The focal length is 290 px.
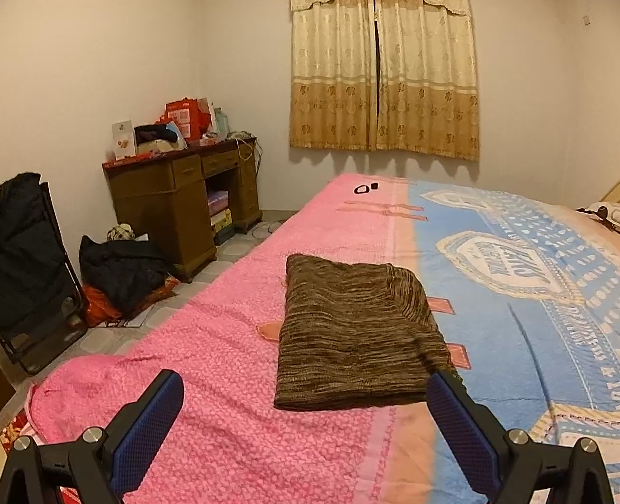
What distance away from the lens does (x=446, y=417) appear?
0.267 ft

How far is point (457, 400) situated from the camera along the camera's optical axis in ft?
0.252

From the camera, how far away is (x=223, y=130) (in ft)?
7.294

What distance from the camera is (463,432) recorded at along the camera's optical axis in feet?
0.223

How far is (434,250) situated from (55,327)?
1669 mm

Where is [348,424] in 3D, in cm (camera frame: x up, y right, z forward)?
(-15.1, 3.6, 22.9)

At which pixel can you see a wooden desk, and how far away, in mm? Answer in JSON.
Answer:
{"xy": [176, 202], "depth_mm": 1587}

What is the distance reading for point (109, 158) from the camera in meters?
1.501

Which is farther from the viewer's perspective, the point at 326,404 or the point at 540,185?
the point at 540,185

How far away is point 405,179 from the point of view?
1396 millimetres

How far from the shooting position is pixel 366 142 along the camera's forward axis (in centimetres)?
211.5

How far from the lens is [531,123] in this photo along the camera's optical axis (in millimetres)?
1635

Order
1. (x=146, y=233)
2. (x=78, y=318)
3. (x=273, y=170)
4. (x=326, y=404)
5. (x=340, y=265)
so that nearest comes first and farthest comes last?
(x=326, y=404)
(x=340, y=265)
(x=78, y=318)
(x=146, y=233)
(x=273, y=170)

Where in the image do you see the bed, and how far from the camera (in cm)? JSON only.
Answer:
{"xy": [252, 436], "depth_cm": 21.2}

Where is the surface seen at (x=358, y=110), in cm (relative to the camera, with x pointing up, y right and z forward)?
(106.3, 35.8, 203.2)

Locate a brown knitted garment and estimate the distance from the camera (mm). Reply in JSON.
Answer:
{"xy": [356, 335], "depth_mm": 316}

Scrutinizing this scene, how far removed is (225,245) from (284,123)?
1.084 metres

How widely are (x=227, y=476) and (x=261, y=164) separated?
96.83 inches

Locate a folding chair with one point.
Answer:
[14,269]

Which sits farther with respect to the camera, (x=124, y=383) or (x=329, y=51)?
(x=329, y=51)

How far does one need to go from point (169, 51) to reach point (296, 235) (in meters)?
2.177
